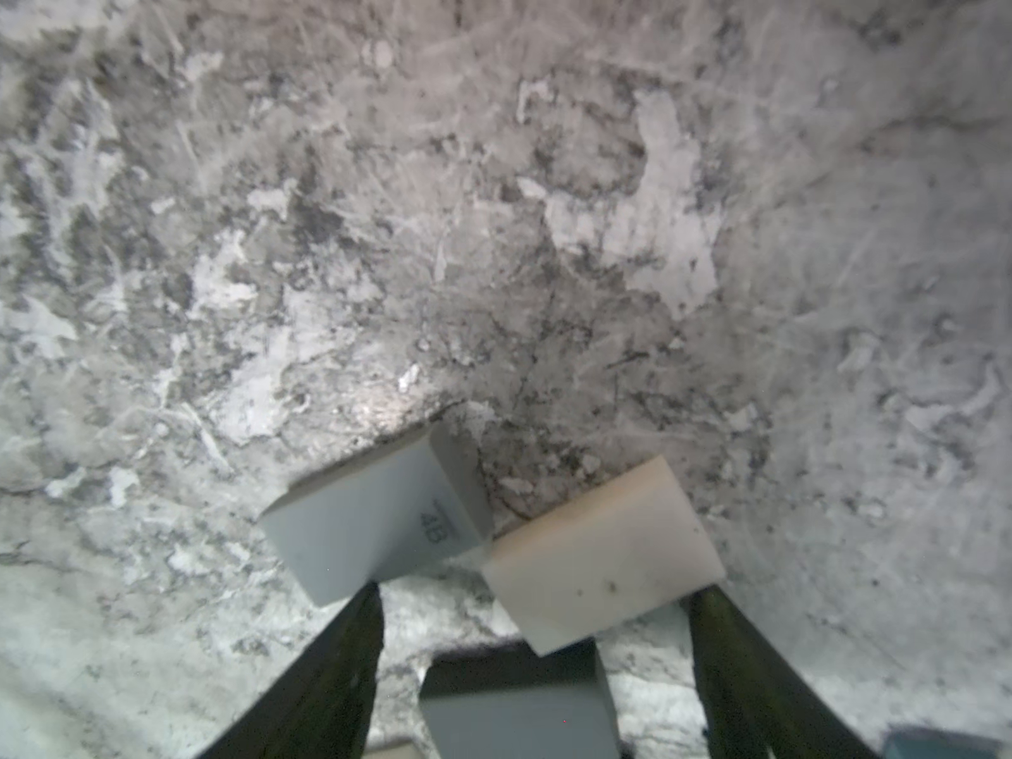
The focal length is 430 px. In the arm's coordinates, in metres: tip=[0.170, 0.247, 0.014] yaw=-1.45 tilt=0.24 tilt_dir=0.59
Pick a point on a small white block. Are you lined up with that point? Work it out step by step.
Small white block: at (617, 551)
Going straight down, the gripper lands at: (540, 611)
Error right in the picture ~ 0.016 m
Error up in the picture ~ 0.019 m
Picture right, in the arm's axes = (cos(yaw), sin(yaw)) = (cos(-1.45), sin(-1.45)) = (0.121, -0.993)
Picture up, in the arm's axes = (-sin(yaw), cos(yaw)) = (0.993, 0.121)
Move = error right * picture right + error up * picture up = 0.016 * (0.121, -0.993) + 0.019 * (0.993, 0.121) = (0.021, -0.014) m
New position = tip + move = (0.170, 0.247) + (0.021, -0.014) = (0.191, 0.233) m
Length of the move = sqrt(0.021**2 + (-0.014)**2) = 0.025 m
Lined up (within 0.02 m)? 0.025 >= 0.02, so no
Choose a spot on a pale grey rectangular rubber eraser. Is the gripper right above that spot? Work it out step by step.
Pale grey rectangular rubber eraser: at (385, 515)
Going straight down, the gripper lands at: (540, 611)
Error right in the picture ~ -0.031 m
Error up in the picture ~ 0.024 m
Picture right, in the arm's axes = (cos(yaw), sin(yaw)) = (cos(-1.45), sin(-1.45)) = (0.121, -0.993)
Picture up, in the arm's axes = (-sin(yaw), cos(yaw)) = (0.993, 0.121)
Move = error right * picture right + error up * picture up = -0.031 * (0.121, -0.993) + 0.024 * (0.993, 0.121) = (0.020, 0.034) m
New position = tip + move = (0.170, 0.247) + (0.020, 0.034) = (0.190, 0.281) m
Length of the move = sqrt(0.020**2 + 0.034**2) = 0.039 m
Lined up (within 0.02 m)? 0.039 >= 0.02, so no
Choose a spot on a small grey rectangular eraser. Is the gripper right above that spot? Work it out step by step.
Small grey rectangular eraser: at (508, 704)
Going straight down, the gripper lands at: (540, 611)
Error right in the picture ~ -0.007 m
Error up in the picture ~ -0.022 m
Picture right, in the arm's axes = (cos(yaw), sin(yaw)) = (cos(-1.45), sin(-1.45)) = (0.121, -0.993)
Picture up, in the arm's axes = (-sin(yaw), cos(yaw)) = (0.993, 0.121)
Move = error right * picture right + error up * picture up = -0.007 * (0.121, -0.993) + (-0.022) * (0.993, 0.121) = (-0.023, 0.004) m
New position = tip + move = (0.170, 0.247) + (-0.023, 0.004) = (0.147, 0.251) m
Length of the move = sqrt((-0.023)**2 + 0.004**2) = 0.023 m
Lined up (within 0.02 m)? 0.023 >= 0.02, so no
